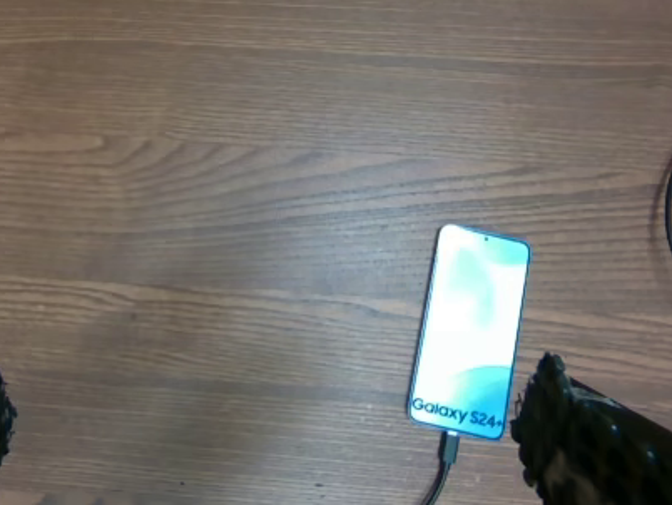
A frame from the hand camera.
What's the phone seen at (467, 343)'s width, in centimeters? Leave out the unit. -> 7.5
